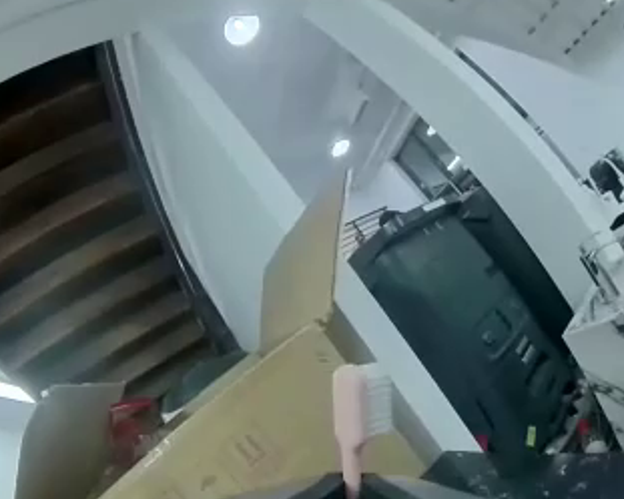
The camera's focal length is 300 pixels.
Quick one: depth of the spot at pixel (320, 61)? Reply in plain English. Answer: Roughly 4177 mm from the viewpoint.
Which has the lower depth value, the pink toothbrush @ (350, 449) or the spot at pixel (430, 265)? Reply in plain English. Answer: The pink toothbrush @ (350, 449) is nearer.
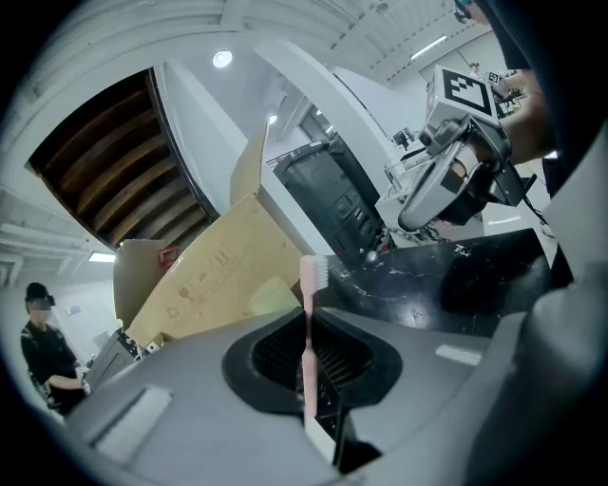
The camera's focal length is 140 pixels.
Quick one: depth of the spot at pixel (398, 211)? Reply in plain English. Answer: Roughly 602 mm from the viewpoint.
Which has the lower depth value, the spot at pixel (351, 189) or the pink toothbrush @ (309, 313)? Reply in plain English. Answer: The pink toothbrush @ (309, 313) is nearer.
